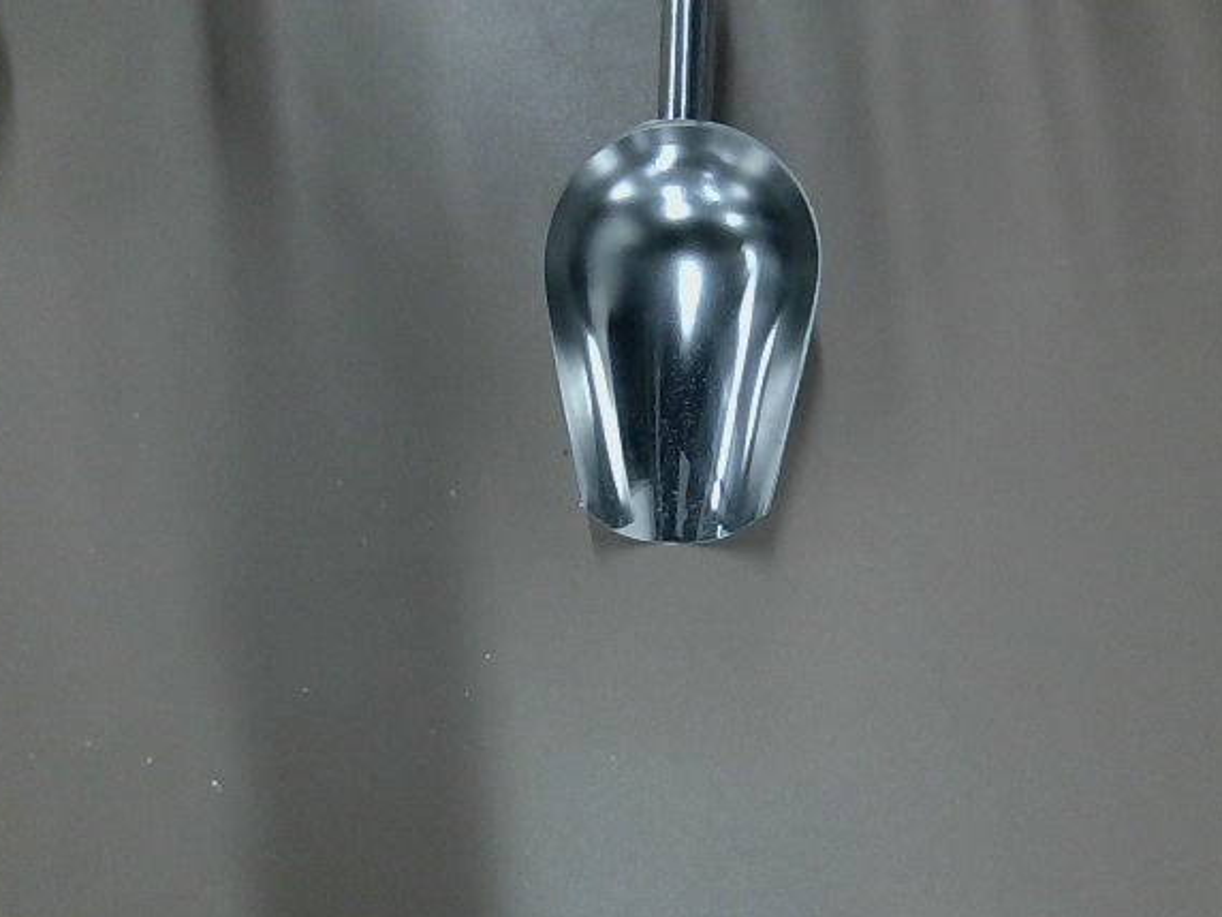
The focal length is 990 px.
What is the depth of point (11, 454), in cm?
37.8
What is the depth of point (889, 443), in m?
0.377
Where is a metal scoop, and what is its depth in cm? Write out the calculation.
Location: (686, 409)
Edge pixels: (543, 272), (819, 272)
Span in pixels = 819 - 543 = 276 px
True span: about 9.5 cm
Depth = focal length * true span / span in pixels = 990 * 9.5 / 276 = 34.1 cm
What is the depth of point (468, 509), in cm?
37.7
